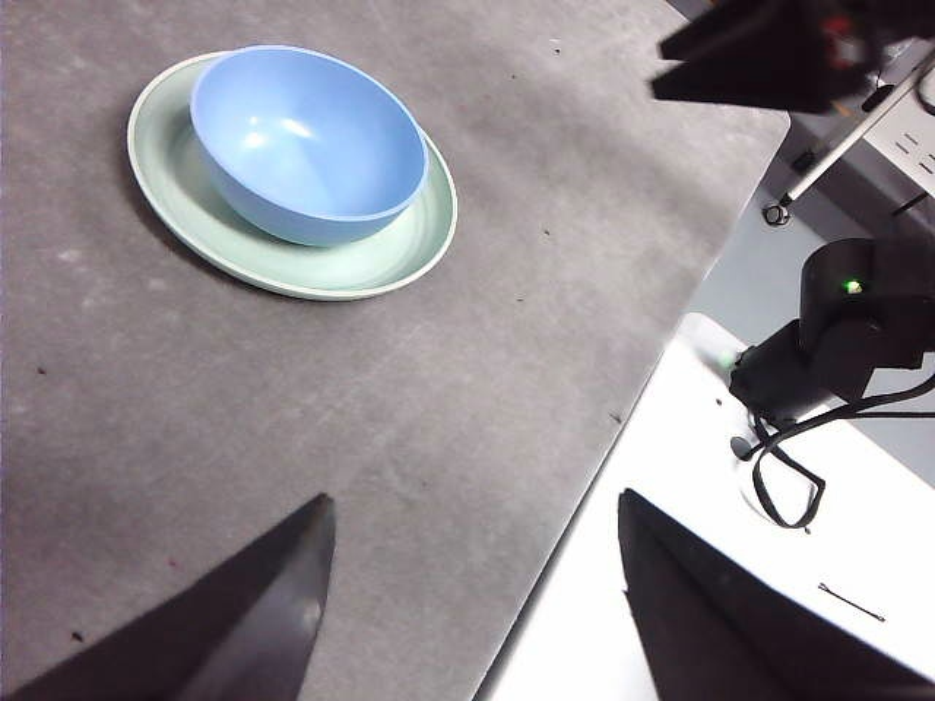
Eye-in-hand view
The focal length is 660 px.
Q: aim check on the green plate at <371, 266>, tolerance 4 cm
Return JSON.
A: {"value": false}
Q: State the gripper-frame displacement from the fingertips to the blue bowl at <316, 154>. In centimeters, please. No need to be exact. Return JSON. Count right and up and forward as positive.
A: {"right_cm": -11, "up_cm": 4, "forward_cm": 37}
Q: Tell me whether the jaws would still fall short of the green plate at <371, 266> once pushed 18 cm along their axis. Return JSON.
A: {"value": true}
